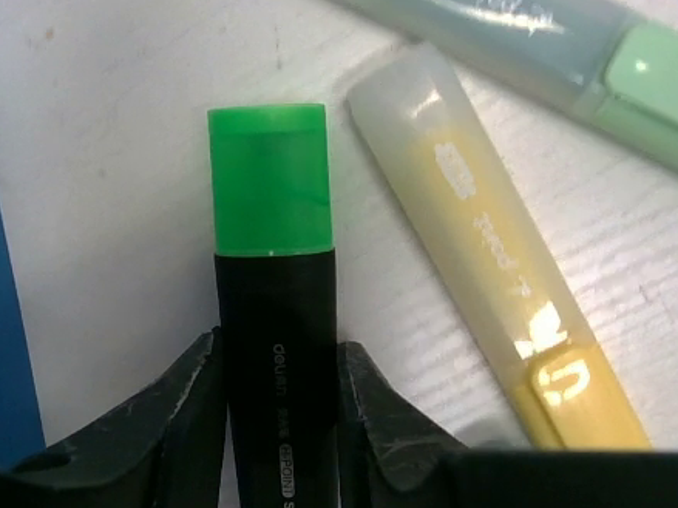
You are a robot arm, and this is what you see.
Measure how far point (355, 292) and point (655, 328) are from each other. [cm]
7.3 cm
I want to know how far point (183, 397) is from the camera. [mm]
102 mm
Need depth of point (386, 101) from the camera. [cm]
13.8 cm
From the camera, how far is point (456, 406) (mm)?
150 mm
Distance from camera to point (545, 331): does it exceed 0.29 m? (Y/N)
N
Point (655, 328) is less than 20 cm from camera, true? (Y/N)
Y
